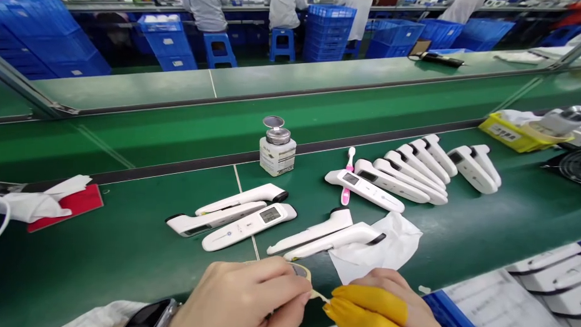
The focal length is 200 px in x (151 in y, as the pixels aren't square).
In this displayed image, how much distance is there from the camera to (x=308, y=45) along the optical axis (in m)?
2.594

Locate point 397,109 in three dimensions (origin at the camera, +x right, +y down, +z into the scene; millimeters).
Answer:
(334, -221, 637)

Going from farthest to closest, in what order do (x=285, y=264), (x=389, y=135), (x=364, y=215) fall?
(x=389, y=135)
(x=364, y=215)
(x=285, y=264)

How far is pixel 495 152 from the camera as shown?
0.511 meters

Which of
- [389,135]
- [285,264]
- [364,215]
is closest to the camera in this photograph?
[285,264]

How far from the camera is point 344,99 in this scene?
0.625 metres

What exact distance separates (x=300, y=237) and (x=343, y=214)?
0.282 feet

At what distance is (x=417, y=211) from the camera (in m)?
0.364

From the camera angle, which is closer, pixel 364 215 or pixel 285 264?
pixel 285 264

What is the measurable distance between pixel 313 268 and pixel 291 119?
1.537 ft

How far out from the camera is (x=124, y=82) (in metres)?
0.706

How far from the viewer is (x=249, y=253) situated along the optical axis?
0.283 metres

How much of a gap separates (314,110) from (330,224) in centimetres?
44.3

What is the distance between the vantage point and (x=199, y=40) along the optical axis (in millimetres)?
2676

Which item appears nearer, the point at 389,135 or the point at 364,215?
the point at 364,215

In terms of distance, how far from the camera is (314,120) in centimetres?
56.8

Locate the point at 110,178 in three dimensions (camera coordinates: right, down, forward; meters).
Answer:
(-0.362, 0.039, 0.372)

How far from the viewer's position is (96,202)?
0.325 metres

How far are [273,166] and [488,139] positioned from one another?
59.4cm

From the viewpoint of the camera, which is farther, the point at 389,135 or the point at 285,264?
the point at 389,135

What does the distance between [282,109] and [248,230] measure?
1.490 feet

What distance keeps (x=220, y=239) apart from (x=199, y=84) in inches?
29.31

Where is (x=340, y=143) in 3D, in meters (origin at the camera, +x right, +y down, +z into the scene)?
(0.114, -0.059, 0.460)
